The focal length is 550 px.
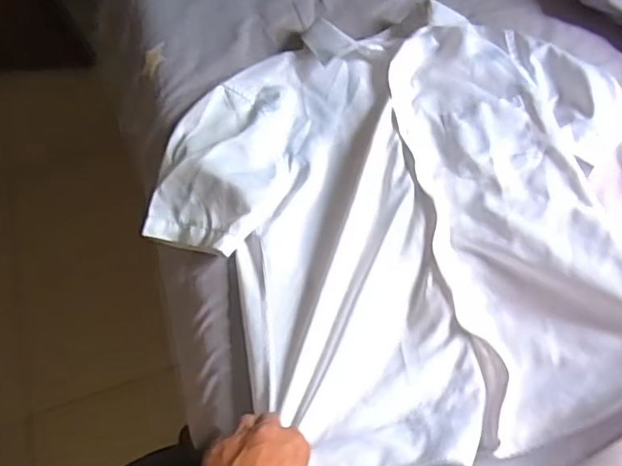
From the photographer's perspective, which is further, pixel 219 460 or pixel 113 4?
pixel 113 4

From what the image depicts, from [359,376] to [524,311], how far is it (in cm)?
18.9

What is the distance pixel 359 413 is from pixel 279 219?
0.256 meters

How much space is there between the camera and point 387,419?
53.0 centimetres

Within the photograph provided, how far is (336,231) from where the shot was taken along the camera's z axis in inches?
25.84

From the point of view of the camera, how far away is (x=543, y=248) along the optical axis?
1.839 ft

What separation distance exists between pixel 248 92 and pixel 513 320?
0.473 metres

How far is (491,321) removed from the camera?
0.582 m

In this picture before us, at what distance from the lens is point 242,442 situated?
0.448 m

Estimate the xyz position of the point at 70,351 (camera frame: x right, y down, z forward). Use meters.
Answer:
(-0.461, 0.240, 1.223)

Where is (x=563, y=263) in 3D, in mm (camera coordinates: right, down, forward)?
(266, 32, 539)

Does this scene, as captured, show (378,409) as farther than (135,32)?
No

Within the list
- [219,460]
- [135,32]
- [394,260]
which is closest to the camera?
[219,460]

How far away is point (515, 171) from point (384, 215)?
6.74 inches

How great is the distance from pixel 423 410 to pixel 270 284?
227mm

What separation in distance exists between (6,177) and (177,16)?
0.759 meters

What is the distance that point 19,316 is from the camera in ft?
4.016

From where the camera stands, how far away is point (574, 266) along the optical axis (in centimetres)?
53.0

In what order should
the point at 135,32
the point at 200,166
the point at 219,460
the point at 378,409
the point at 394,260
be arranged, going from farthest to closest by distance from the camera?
1. the point at 135,32
2. the point at 200,166
3. the point at 394,260
4. the point at 378,409
5. the point at 219,460

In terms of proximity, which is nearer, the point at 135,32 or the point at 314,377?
the point at 314,377

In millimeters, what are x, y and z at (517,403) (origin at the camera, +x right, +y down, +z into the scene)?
(200, 167, 501)

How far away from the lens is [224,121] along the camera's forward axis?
0.780m

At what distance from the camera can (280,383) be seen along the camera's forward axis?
22.56 inches
